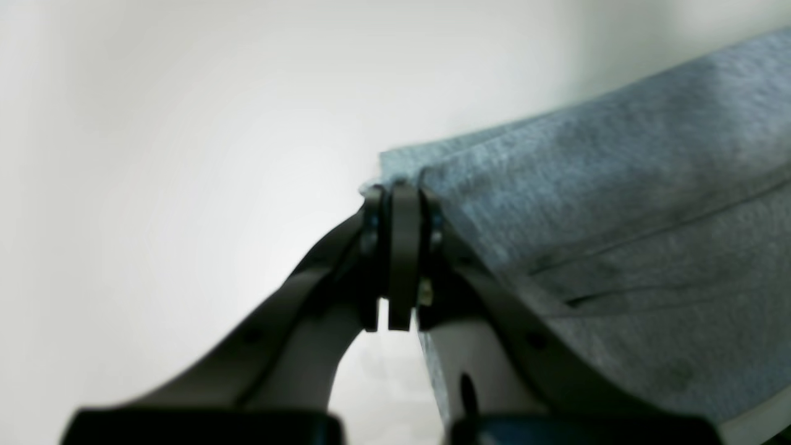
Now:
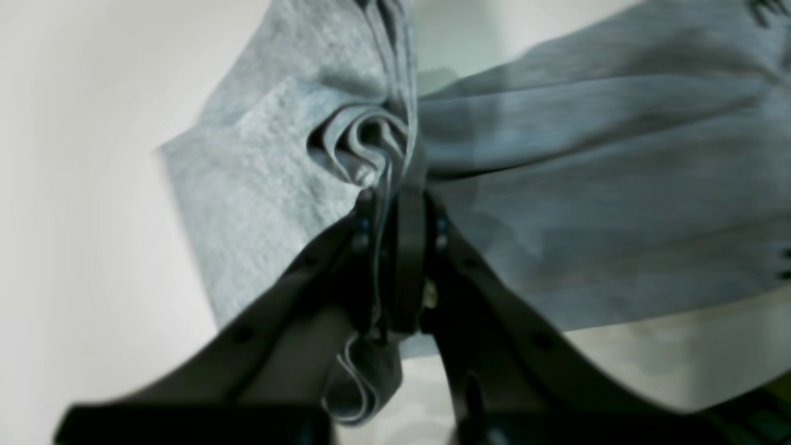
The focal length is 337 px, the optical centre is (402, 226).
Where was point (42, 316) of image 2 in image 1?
[158, 343]
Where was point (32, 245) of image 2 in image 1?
[154, 268]
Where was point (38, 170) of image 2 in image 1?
[168, 192]
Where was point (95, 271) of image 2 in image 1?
[220, 296]
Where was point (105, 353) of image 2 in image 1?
hidden
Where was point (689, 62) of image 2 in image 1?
out of view
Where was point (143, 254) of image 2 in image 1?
[273, 278]
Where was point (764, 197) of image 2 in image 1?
out of view
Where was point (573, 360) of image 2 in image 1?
on the gripper
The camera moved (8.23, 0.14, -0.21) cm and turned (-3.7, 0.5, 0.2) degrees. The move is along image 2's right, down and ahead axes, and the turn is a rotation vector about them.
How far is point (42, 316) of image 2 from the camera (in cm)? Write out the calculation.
Same point in image 1: (158, 343)
Lens distortion: too large to triangulate
Depth by eye ≈ 22.2 cm
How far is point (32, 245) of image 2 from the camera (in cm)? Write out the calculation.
Same point in image 1: (154, 268)
Lens distortion: too large to triangulate
Depth by eye ≈ 21.6 cm
